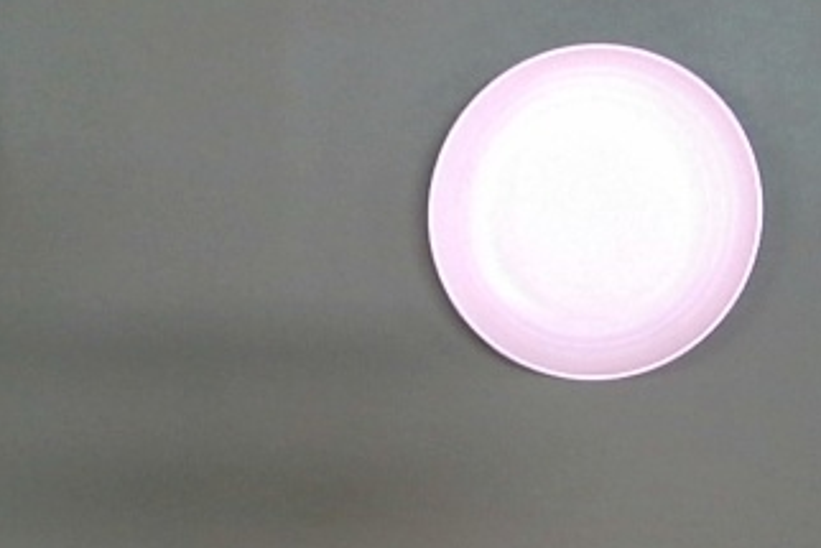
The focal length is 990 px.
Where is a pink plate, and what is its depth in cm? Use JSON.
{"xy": [592, 210], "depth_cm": 60.1}
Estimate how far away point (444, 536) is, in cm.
64.5
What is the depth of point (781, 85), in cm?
59.3
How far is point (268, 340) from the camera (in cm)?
62.3
